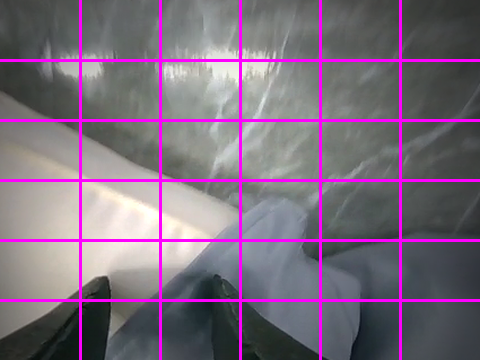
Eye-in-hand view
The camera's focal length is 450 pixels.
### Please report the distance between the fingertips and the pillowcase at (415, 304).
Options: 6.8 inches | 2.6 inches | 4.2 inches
4.2 inches

